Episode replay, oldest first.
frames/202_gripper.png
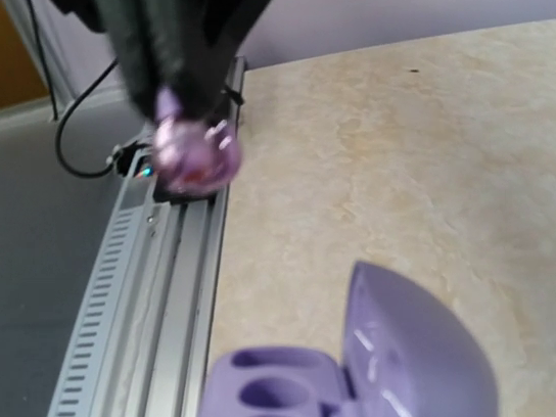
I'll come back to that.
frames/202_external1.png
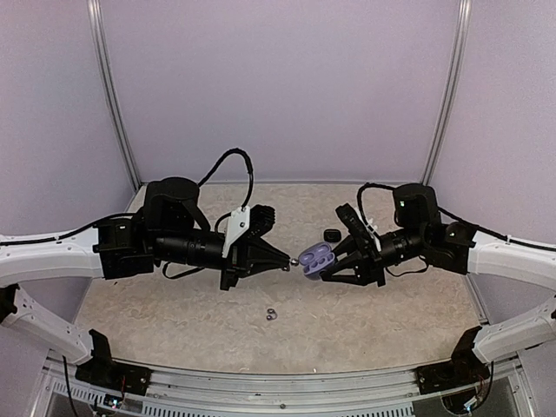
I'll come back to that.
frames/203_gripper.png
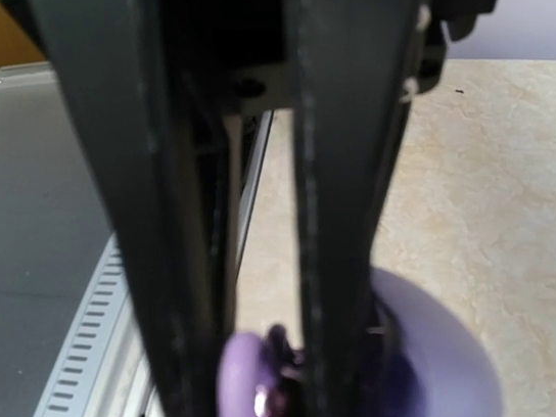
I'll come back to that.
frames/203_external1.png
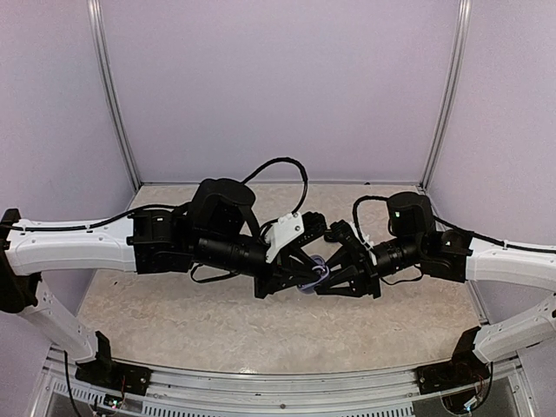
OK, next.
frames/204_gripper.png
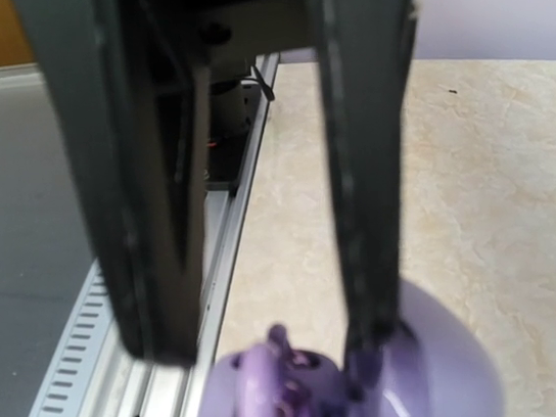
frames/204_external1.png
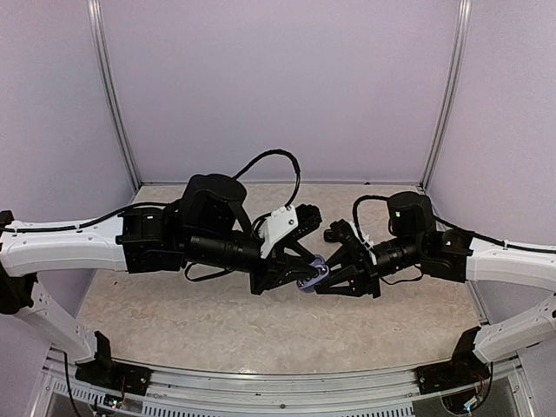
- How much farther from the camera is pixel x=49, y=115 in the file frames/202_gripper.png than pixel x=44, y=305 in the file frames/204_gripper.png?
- 360 millimeters
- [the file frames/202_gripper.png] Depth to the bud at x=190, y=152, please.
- 102 millimeters
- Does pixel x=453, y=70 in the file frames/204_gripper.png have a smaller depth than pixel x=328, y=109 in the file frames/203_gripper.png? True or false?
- false
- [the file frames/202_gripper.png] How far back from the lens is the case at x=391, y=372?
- 76 millimeters
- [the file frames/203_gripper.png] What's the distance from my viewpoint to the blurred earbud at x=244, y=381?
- 82 millimeters
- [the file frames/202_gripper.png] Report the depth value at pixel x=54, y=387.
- 397 millimeters
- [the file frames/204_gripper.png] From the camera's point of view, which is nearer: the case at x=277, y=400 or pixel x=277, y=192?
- the case at x=277, y=400
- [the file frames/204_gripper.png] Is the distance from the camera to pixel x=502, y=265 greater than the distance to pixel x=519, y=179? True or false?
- false
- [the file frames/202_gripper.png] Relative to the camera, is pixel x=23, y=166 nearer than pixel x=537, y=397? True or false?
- false
